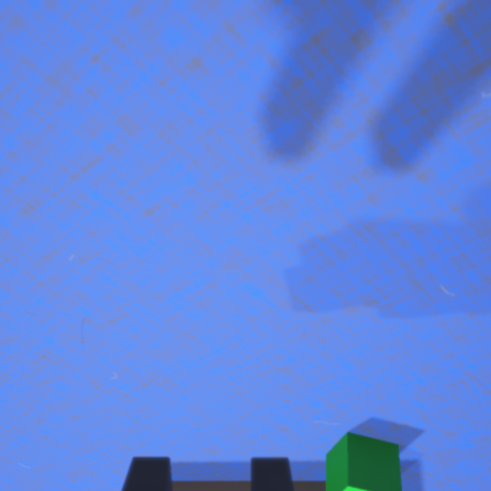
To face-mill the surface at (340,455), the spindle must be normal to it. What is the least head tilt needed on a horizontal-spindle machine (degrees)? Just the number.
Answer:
0
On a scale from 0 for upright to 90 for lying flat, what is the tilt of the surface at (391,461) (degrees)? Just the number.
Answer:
0
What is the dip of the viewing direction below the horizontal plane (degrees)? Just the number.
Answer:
45
